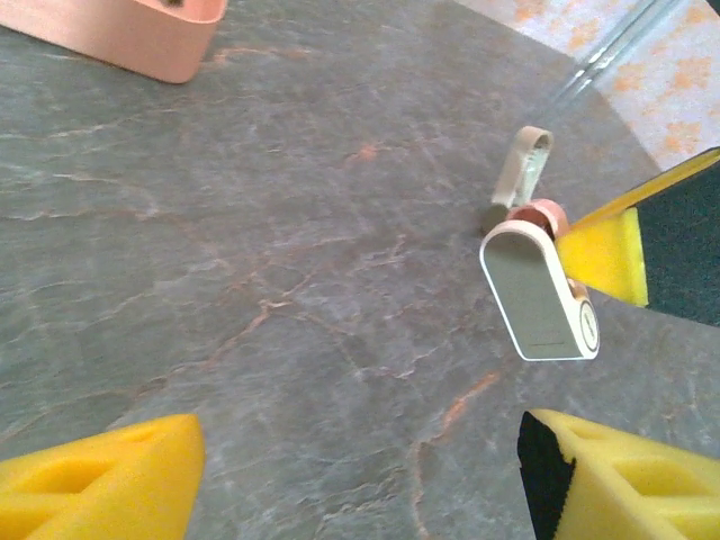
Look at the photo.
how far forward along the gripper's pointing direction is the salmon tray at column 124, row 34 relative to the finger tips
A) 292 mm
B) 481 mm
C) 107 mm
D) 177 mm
D
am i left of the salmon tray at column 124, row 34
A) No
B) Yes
A
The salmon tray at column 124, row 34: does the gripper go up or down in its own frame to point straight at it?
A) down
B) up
B
